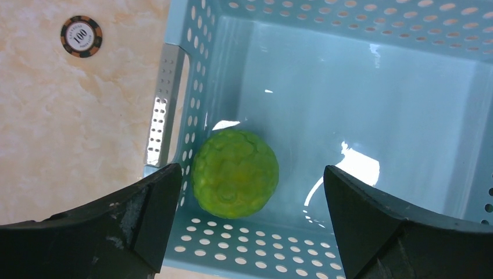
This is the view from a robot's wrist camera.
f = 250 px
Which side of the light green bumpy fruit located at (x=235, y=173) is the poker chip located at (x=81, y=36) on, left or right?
left
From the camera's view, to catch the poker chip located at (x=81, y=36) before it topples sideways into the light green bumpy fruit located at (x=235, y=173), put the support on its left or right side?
right
